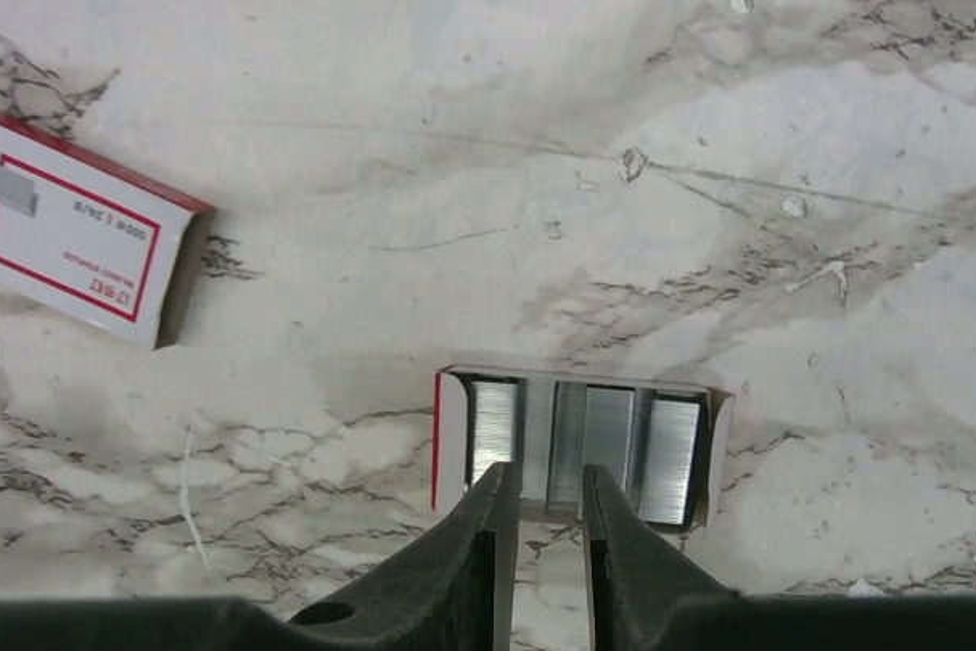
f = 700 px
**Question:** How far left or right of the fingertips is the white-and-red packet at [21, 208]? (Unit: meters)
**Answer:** About 0.133 meters to the left, I think.

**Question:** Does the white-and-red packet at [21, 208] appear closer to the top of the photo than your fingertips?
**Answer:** Yes.

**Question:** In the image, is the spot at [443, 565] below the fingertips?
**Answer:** Yes.

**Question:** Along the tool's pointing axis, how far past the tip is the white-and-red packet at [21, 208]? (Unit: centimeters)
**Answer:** Something like 6.3 centimeters.

